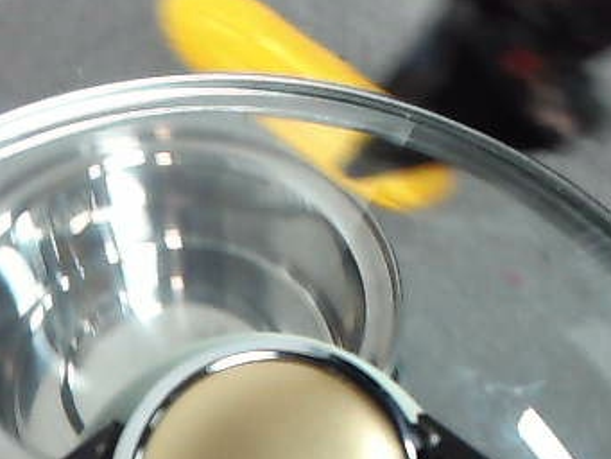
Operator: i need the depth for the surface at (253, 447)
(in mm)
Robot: 105 mm
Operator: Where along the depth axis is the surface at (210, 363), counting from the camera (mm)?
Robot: 111 mm
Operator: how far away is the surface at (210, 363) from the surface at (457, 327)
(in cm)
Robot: 46.6 cm
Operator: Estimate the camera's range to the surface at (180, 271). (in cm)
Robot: 43.8 cm
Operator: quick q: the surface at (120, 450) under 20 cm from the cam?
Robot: yes
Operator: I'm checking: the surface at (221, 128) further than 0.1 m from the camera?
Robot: yes
